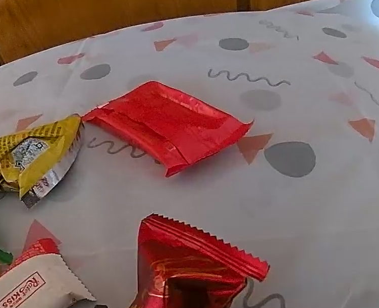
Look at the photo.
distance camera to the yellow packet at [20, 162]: 16.6 cm
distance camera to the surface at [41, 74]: 31.7 cm
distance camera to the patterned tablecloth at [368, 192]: 15.0 cm
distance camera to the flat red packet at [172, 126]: 18.7 cm
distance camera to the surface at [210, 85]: 24.3 cm
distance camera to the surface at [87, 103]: 24.5 cm
